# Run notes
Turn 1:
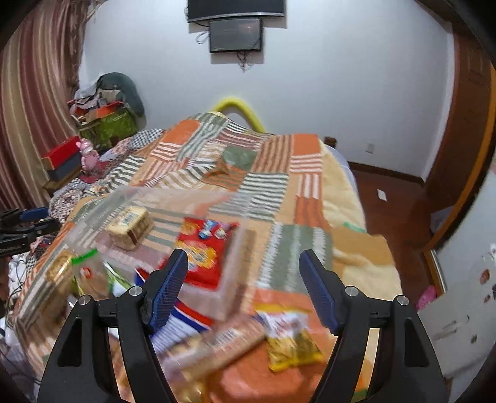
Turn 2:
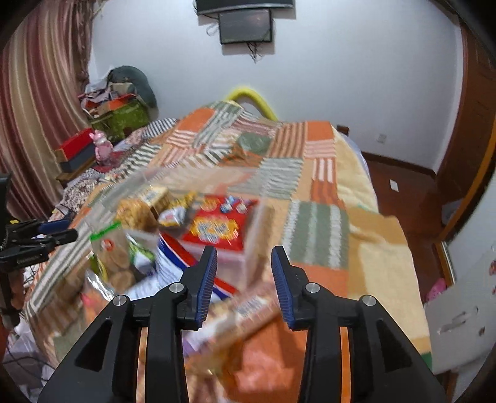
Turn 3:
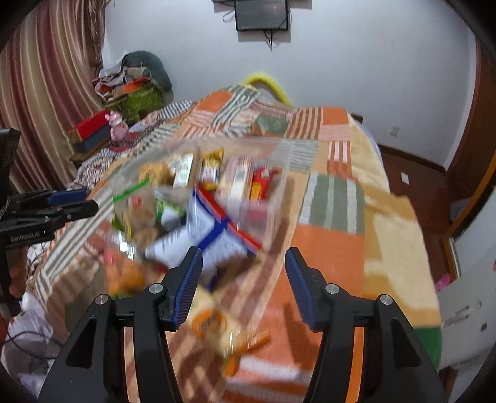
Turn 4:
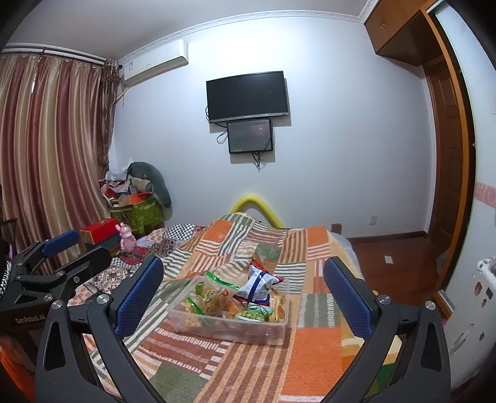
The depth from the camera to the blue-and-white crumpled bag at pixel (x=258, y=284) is 39 cm.
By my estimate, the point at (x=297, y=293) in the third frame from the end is 7 cm from the camera.
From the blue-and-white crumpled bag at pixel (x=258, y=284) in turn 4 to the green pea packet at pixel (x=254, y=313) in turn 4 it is 7 cm.
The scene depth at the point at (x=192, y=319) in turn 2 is 6 cm.
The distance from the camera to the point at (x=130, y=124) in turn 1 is 148 cm.
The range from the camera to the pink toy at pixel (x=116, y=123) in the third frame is 89 cm.
